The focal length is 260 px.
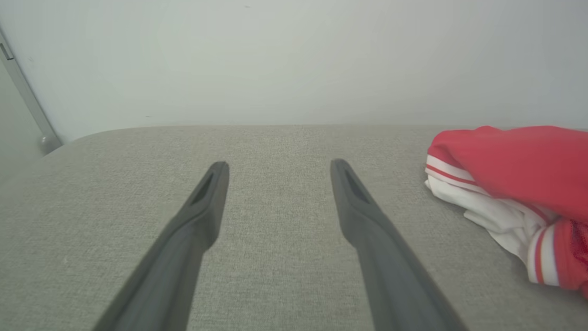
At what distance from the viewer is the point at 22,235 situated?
0.754 ft

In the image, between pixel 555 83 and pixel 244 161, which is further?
pixel 555 83

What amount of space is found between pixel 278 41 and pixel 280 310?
18.97 inches

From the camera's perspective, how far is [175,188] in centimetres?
27.7

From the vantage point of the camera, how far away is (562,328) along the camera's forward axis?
0.525 feet

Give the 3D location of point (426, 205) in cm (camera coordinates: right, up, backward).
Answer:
(12.6, -3.8, -24.8)

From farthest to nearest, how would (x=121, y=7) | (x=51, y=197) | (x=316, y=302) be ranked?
(x=121, y=7)
(x=51, y=197)
(x=316, y=302)

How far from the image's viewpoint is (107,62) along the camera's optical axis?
0.54m

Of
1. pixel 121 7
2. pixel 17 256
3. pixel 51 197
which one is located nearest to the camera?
pixel 17 256

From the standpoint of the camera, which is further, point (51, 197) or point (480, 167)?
point (51, 197)

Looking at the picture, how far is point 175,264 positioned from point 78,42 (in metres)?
0.69

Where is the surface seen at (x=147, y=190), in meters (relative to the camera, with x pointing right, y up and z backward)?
(-0.158, -0.027, -0.276)

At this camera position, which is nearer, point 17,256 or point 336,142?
point 17,256

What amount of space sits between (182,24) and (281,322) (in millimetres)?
548

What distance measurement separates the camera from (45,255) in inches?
8.33

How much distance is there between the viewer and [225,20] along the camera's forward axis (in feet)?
1.60

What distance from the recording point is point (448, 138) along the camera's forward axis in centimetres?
25.6

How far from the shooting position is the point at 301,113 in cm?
59.7

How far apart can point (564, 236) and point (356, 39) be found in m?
0.46

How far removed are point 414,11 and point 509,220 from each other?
0.43 metres

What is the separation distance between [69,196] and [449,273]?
37.2cm

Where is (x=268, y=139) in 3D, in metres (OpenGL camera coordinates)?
(-0.037, 0.038, -0.373)

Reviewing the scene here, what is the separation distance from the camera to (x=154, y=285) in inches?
2.37
